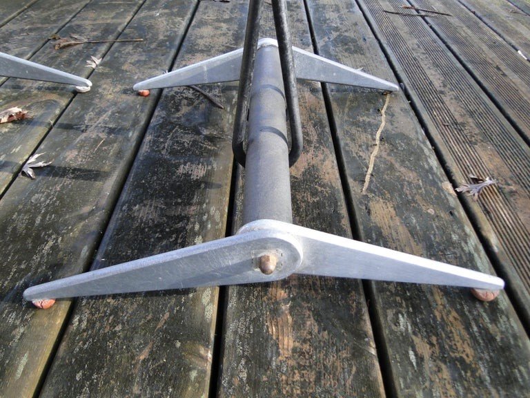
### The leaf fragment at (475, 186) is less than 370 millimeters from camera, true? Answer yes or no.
No

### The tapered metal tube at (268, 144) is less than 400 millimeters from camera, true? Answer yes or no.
No

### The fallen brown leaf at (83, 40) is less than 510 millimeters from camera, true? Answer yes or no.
No

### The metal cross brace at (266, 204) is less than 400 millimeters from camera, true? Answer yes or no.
No

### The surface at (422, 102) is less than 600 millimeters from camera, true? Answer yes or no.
No

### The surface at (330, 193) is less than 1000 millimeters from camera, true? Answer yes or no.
Yes

